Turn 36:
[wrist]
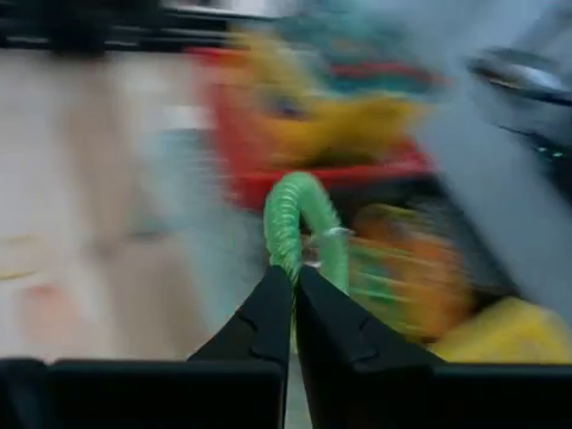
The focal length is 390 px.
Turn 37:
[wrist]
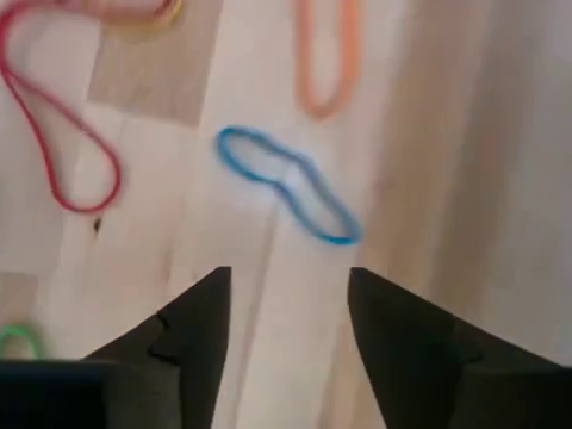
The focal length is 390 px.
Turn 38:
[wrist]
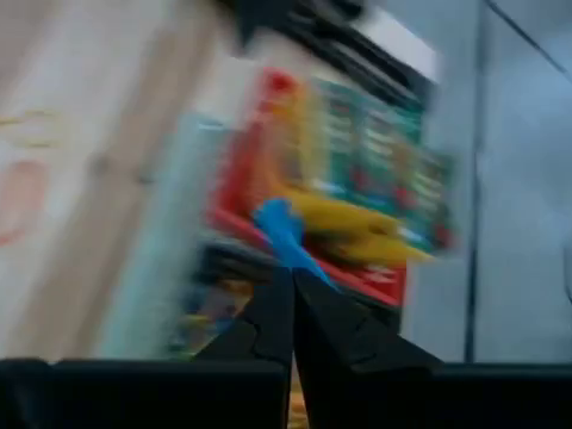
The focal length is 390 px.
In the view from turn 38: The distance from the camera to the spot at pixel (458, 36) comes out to 2.658 metres.
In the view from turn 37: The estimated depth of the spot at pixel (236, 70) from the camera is 0.172 metres.
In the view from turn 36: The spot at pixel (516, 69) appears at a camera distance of 3.062 metres.
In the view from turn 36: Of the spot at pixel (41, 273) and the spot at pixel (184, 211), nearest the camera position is the spot at pixel (41, 273).
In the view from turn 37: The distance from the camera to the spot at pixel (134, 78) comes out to 0.159 metres.
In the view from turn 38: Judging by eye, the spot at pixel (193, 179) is 0.272 metres from the camera.
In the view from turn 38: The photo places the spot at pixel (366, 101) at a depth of 0.234 metres.
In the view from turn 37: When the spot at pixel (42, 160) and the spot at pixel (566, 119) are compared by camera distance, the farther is the spot at pixel (566, 119).
